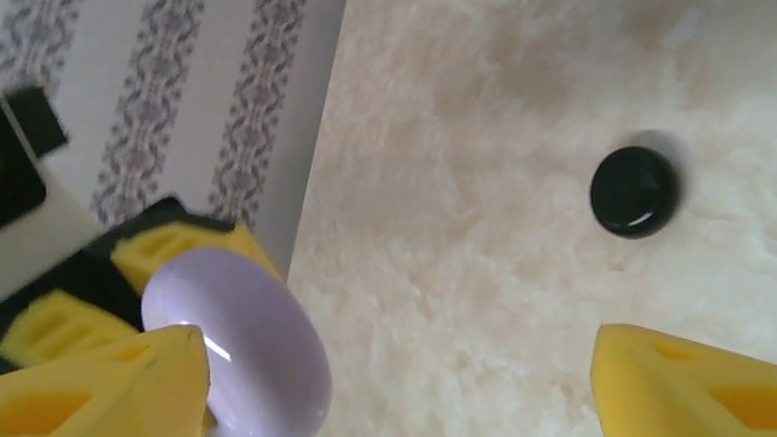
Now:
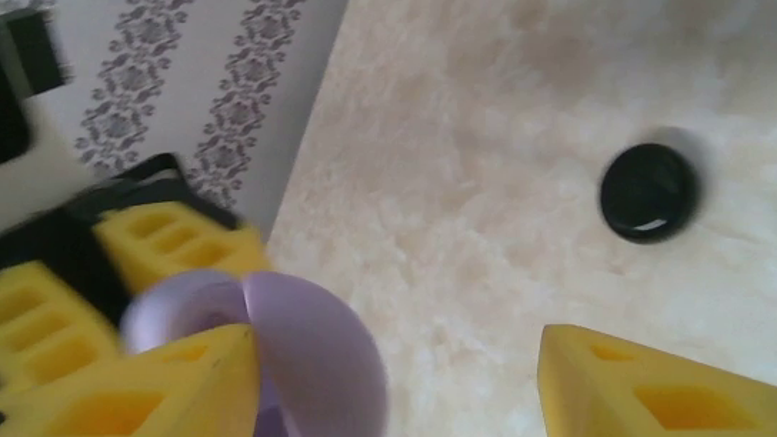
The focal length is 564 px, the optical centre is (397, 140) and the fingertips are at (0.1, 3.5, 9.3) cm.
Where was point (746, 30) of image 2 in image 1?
[696, 36]
